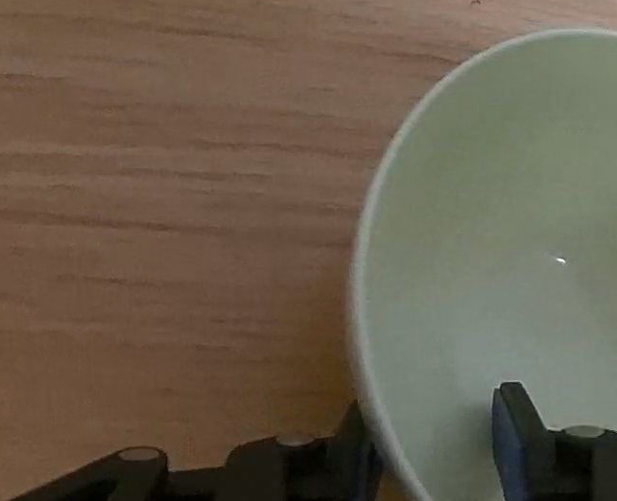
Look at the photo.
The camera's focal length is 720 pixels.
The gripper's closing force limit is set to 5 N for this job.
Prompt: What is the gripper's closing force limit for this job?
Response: The gripper's closing force limit is 5 N.

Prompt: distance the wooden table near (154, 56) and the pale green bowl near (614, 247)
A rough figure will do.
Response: about 12 cm

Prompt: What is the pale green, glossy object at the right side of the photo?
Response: It is a bowl.

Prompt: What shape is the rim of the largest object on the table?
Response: Round and curved

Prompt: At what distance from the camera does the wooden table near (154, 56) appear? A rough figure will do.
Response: about 18 cm

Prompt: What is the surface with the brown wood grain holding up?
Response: A bowl is resting on the wood-grain surface.

